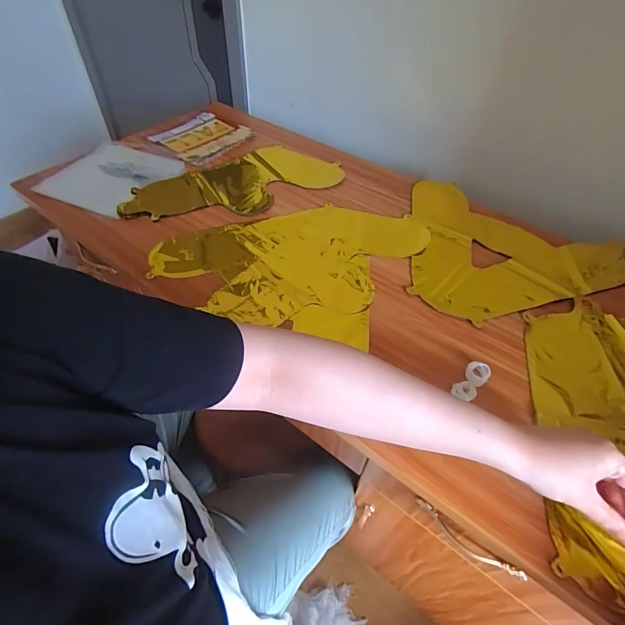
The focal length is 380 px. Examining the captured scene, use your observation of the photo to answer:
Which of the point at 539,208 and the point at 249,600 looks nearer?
the point at 249,600

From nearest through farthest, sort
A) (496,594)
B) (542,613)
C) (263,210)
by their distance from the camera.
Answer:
(542,613) < (496,594) < (263,210)

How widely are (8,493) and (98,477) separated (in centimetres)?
6.5

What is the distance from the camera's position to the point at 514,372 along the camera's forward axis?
1.656 ft

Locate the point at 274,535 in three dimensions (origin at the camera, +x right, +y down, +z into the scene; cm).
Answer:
(-5.5, 32.0, 54.6)

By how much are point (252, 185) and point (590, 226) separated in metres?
0.763

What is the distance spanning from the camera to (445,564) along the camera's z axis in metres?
0.580

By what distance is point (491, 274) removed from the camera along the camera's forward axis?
62.9cm

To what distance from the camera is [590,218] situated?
859 mm

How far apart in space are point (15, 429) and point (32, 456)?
0.057 feet

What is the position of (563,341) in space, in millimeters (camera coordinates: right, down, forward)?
(355, 41, 540)

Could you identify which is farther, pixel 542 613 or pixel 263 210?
pixel 263 210

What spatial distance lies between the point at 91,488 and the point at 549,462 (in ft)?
1.221

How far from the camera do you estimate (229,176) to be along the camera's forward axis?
2.600ft

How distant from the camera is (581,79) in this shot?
0.743 metres

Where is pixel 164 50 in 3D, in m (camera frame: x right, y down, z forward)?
(-0.497, -0.880, 1.282)

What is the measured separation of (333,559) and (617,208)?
1.062 metres

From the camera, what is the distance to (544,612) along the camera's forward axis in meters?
0.463

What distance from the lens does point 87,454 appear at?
0.250 metres

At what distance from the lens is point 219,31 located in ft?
3.530

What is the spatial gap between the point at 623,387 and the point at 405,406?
1.147 ft

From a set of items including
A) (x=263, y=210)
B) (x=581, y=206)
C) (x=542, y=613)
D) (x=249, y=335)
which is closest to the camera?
(x=249, y=335)

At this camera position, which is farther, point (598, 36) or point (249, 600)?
point (598, 36)
